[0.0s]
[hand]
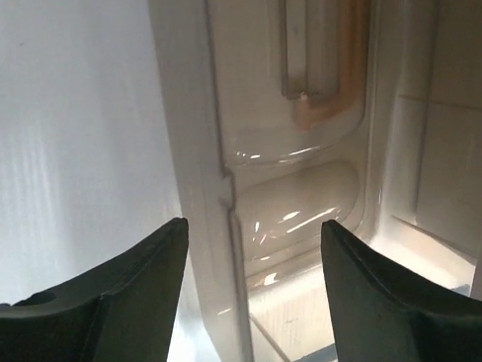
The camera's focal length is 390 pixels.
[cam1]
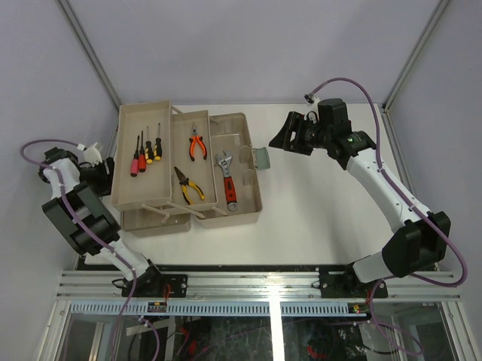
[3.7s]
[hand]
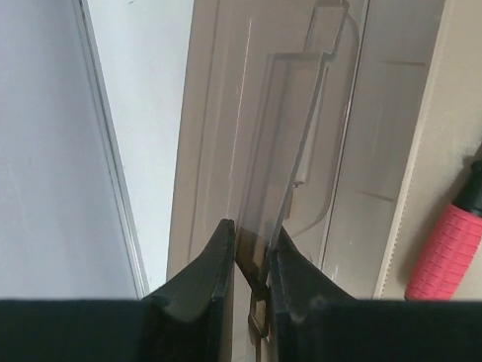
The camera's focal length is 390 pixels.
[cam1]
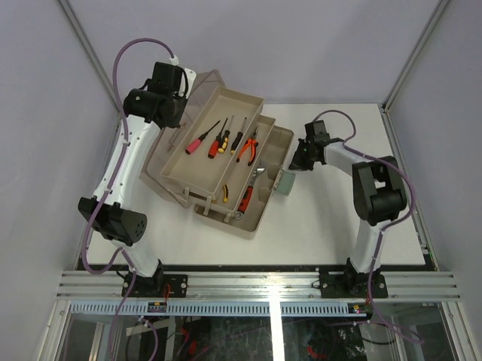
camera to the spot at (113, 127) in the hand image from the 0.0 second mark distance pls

21.3 cm.

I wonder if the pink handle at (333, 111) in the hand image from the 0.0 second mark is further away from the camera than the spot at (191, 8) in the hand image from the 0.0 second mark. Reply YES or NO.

YES.

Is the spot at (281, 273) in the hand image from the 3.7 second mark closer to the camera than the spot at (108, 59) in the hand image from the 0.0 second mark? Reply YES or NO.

YES.

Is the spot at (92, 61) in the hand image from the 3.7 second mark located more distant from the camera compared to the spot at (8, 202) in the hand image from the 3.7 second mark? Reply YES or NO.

YES.

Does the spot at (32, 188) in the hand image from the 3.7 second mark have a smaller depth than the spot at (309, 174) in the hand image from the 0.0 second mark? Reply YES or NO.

NO.

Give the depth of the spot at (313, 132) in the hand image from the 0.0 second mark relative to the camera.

27.9 cm.

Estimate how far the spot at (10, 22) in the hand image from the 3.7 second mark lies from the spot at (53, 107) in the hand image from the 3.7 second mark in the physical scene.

10.9 cm.

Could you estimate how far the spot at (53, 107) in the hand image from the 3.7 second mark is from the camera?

51.7 cm.

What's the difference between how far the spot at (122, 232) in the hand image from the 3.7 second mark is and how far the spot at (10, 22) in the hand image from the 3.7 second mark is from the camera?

9.9 cm.

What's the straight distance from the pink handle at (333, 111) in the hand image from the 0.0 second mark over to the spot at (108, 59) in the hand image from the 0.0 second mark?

15.9 cm.

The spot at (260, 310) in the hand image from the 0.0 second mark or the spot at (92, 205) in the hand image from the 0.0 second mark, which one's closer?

The spot at (92, 205) in the hand image from the 0.0 second mark.

